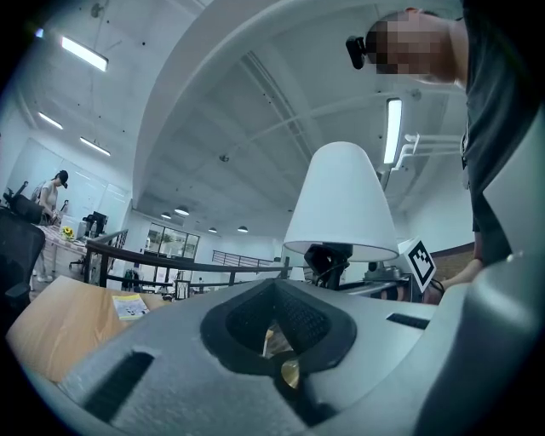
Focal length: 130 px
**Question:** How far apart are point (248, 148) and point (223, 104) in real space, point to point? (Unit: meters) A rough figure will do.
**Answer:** 1.2 meters

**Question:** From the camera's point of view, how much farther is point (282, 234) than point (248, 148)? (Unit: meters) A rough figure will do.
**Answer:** 3.6 meters

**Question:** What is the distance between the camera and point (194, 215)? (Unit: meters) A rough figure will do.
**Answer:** 6.3 meters

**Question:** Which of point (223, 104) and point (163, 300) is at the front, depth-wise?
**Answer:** point (163, 300)

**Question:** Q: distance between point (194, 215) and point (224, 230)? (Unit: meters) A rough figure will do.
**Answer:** 1.8 meters

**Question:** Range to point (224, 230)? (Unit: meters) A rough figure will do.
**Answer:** 7.0 meters

